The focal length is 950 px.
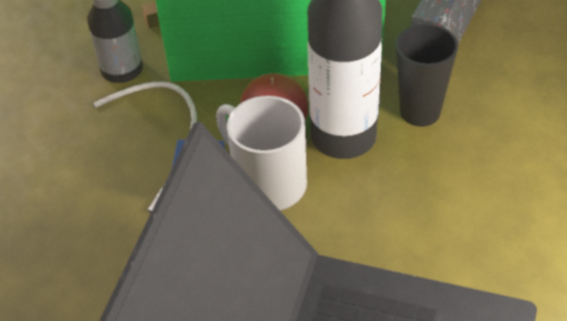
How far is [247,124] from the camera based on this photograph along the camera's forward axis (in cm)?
103.0

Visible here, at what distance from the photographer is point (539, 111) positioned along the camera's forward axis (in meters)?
1.112

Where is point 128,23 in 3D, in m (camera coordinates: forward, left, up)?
(1.120, 0.184, 0.163)

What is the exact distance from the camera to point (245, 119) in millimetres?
1022

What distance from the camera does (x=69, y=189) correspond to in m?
1.066

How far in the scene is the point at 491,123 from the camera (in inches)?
43.44

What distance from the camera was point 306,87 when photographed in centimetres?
115.5

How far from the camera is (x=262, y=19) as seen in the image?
3.605 feet

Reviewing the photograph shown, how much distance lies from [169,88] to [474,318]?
470mm

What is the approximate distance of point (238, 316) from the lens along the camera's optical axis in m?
0.862

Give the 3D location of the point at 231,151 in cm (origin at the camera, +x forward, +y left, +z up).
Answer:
(99.4, 5.4, 1.0)
